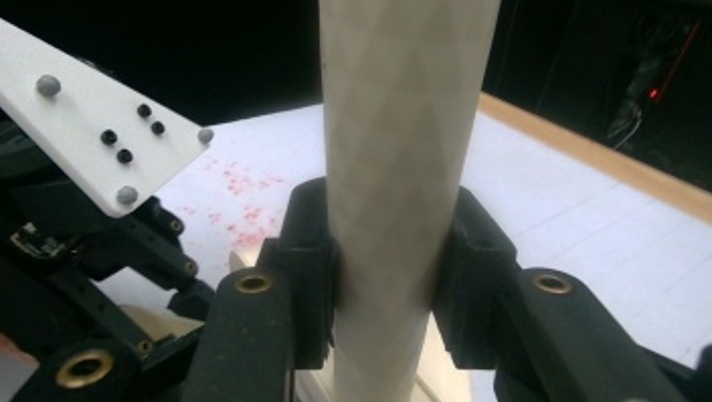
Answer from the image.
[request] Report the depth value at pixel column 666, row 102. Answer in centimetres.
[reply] 170.0 cm
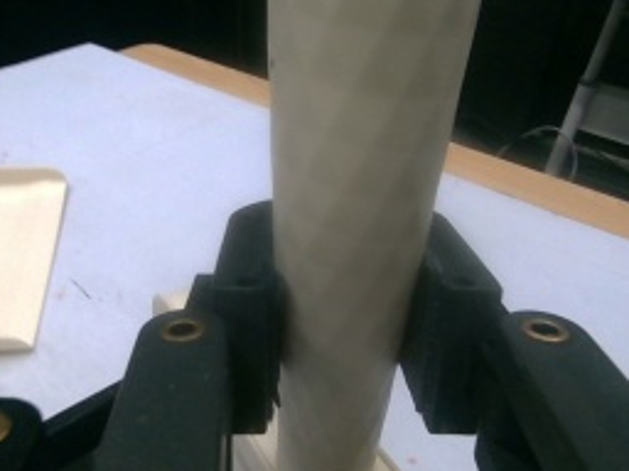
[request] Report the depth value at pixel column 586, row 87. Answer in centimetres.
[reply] 149.0 cm
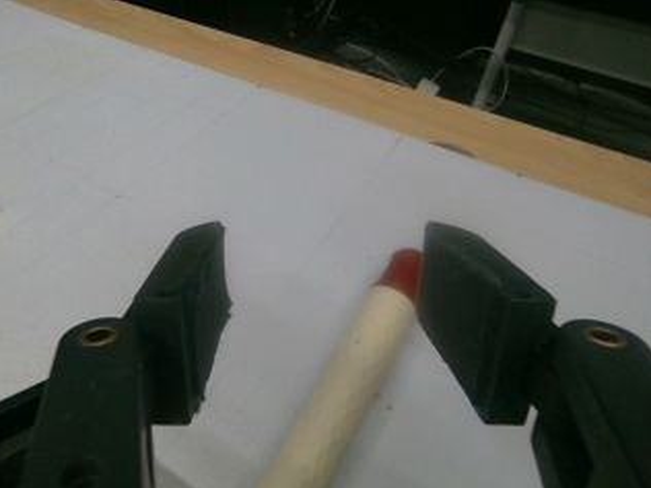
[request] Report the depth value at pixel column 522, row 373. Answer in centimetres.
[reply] 7.8 cm
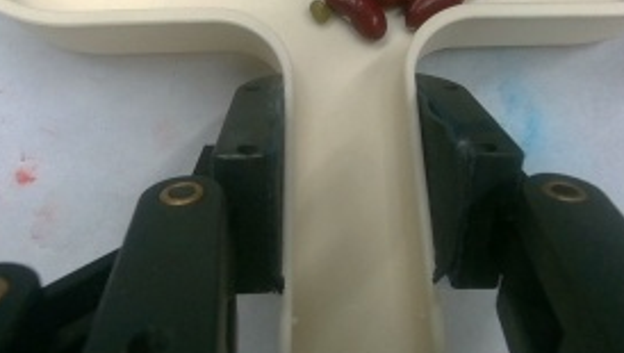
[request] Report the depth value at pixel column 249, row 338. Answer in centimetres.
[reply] 9.8 cm
